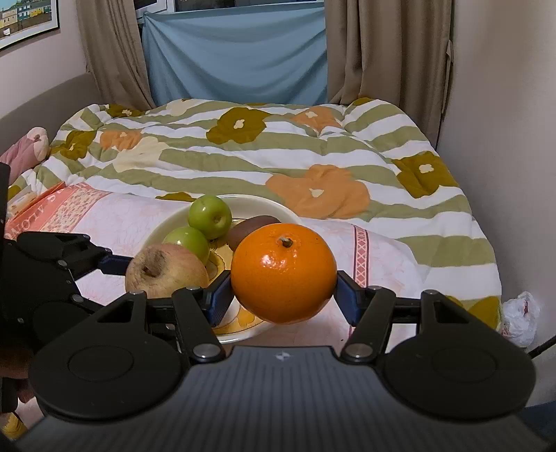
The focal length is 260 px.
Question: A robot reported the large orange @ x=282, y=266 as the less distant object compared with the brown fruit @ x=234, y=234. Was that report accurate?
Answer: yes

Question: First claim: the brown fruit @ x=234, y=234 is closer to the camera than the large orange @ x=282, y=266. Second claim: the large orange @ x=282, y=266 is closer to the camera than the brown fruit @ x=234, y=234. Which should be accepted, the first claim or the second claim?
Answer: the second claim

